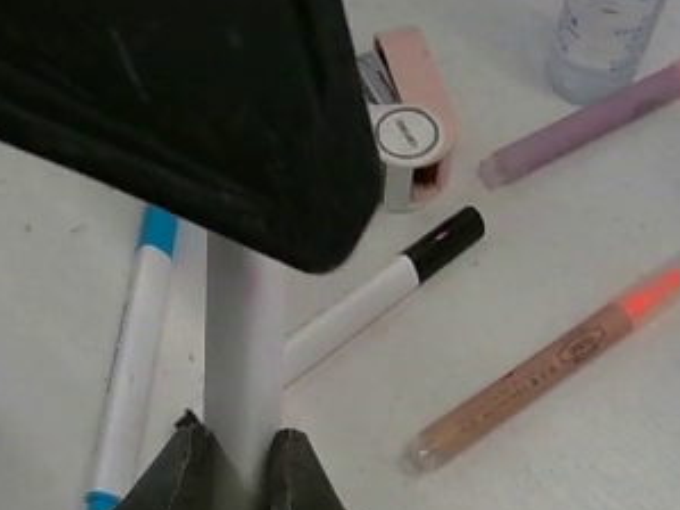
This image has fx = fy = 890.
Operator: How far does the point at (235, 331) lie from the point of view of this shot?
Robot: About 0.136m.
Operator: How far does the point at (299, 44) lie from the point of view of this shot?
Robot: About 0.086m.
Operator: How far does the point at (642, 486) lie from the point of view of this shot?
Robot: About 0.264m.
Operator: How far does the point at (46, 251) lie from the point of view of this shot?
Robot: About 0.311m.
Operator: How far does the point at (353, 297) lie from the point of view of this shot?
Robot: About 0.289m.
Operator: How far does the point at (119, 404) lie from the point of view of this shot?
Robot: About 0.271m.
